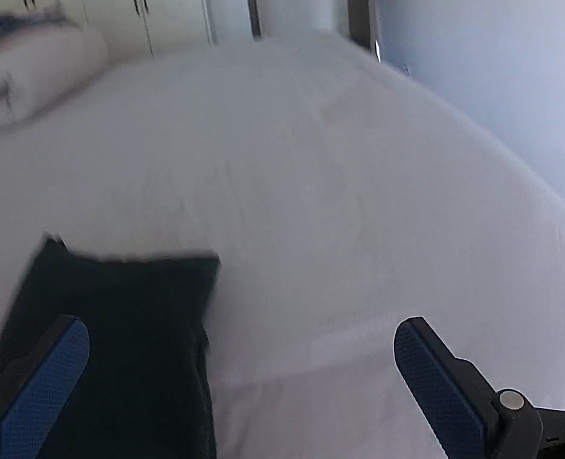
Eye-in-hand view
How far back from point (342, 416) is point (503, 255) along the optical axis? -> roughly 4.9 inches
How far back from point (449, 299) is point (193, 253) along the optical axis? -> roughly 3.3 inches
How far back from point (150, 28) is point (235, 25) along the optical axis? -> roughly 18.3 inches
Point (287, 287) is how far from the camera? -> roughly 15.5 inches
